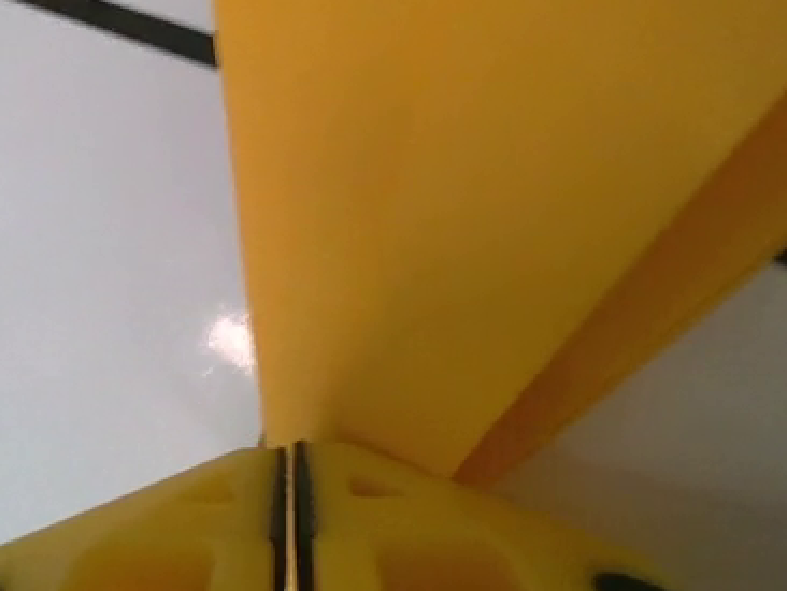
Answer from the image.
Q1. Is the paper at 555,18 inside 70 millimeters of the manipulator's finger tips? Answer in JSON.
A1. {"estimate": true}

